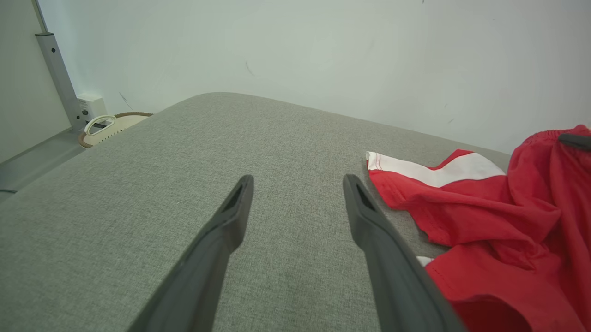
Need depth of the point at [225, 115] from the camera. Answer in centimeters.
Estimated at 37.2 cm.
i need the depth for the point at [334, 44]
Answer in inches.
Depth: 21.7 in.
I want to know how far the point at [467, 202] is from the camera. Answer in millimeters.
I'd say 189 mm.
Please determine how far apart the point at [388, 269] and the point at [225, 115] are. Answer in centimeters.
About 35.5 cm apart.
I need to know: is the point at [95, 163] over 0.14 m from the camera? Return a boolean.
True
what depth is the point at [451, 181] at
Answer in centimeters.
It's 25.8 cm away.
